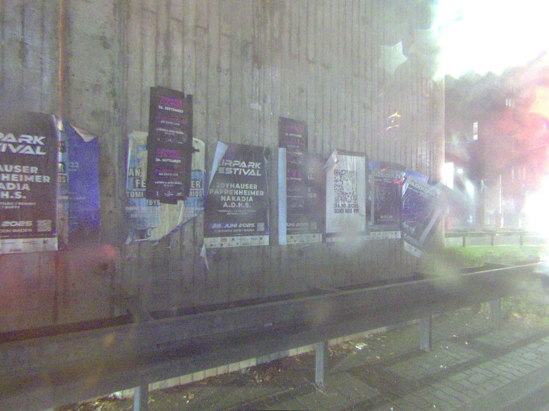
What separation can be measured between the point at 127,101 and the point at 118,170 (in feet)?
1.58

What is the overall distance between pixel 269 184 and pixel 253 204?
24cm

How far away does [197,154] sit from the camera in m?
2.69

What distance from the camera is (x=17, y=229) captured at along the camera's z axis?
2.07m

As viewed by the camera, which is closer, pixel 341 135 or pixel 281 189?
pixel 281 189

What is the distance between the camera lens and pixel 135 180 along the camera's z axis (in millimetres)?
2437

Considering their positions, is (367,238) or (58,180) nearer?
(58,180)

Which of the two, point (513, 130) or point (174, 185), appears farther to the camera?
point (513, 130)

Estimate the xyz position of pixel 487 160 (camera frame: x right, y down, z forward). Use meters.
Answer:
(27.31, -5.60, 42.98)

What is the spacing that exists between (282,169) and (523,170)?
187 feet

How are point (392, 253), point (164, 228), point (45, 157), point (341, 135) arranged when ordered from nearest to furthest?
point (45, 157), point (164, 228), point (341, 135), point (392, 253)

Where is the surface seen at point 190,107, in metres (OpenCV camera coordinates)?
(-0.65, -0.73, 2.64)

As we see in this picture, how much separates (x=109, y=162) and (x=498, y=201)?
42219 millimetres

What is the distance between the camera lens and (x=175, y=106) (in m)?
2.57

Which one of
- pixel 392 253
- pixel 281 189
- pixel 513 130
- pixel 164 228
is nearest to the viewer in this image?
pixel 164 228

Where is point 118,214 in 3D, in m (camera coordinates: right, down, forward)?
(-1.10, 0.06, 2.40)

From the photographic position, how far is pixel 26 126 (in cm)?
209

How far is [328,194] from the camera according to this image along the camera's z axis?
3.40 meters

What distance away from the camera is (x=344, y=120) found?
11.5 ft

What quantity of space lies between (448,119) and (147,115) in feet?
11.5

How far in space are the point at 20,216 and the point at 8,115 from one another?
0.59m

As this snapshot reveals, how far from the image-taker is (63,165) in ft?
7.42

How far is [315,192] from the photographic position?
3283mm
